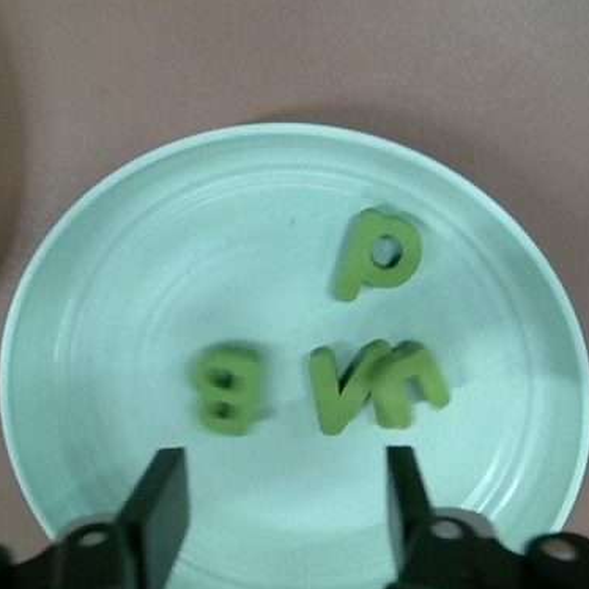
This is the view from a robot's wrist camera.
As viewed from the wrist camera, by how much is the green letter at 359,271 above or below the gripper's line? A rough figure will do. Up 5 centimetres
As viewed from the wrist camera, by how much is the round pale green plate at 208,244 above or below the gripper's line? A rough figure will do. Up 6 centimetres
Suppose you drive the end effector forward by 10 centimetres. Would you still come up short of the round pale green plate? No
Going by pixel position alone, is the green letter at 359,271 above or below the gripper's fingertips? Above
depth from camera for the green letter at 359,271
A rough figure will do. 21 centimetres
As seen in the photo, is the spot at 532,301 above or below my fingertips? Above
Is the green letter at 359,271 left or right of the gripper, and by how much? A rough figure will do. Right 2 centimetres
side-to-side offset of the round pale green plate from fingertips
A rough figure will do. Left 3 centimetres
